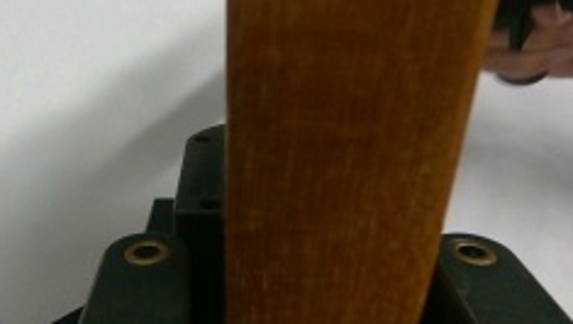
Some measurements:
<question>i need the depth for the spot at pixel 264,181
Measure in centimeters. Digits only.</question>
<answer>6.0</answer>
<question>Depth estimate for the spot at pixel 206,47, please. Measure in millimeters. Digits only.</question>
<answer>300</answer>
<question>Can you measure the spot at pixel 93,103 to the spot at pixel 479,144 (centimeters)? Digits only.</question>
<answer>21.7</answer>
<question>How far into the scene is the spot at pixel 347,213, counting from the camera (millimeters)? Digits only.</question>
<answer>62</answer>
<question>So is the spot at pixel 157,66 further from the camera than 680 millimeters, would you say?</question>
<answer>no</answer>
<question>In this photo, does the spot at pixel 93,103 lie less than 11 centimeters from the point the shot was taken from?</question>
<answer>no</answer>
